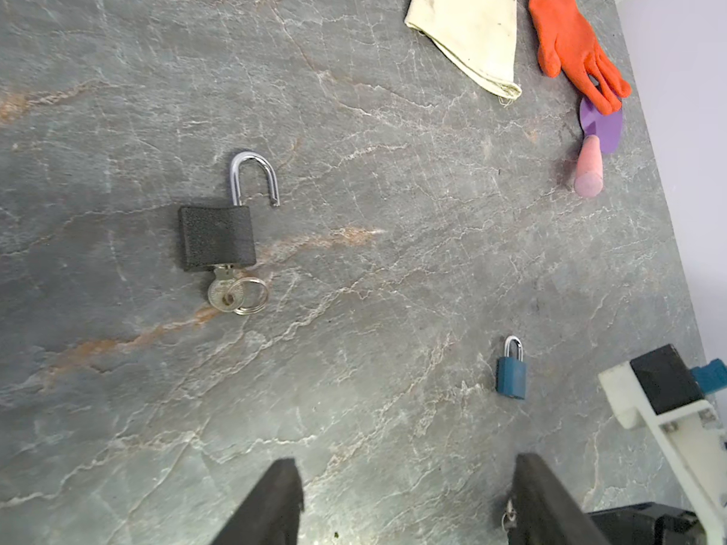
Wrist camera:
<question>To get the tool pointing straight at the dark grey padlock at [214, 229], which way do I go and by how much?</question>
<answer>Left by 8.5 cm / up by 1.1 cm.</answer>
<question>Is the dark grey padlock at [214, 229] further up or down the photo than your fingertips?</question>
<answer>Up.</answer>
